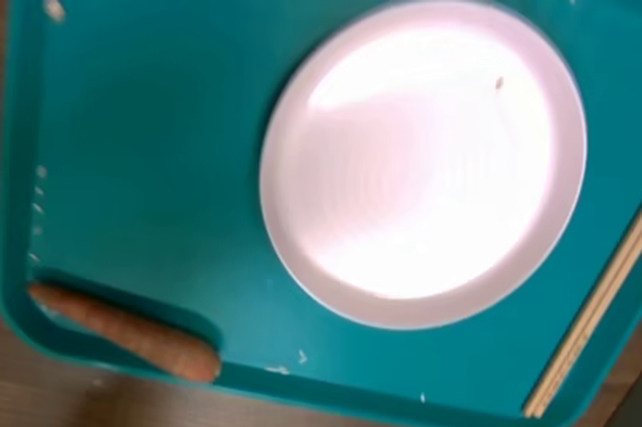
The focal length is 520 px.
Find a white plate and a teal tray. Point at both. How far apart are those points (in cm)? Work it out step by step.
White plate: at (425, 153), depth ≈ 30.5 cm
Teal tray: at (146, 80), depth ≈ 28.1 cm
Difference in the image plane ≈ 16.2 cm
Depth difference = 30.5 - 28.1 = 2.4 cm
Distance = √(difference in the image plane² + depth difference²) = √(16.2² + 2.4²) = 16.4 cm
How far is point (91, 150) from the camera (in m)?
0.294
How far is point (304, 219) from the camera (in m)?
0.313
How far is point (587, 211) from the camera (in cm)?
33.1
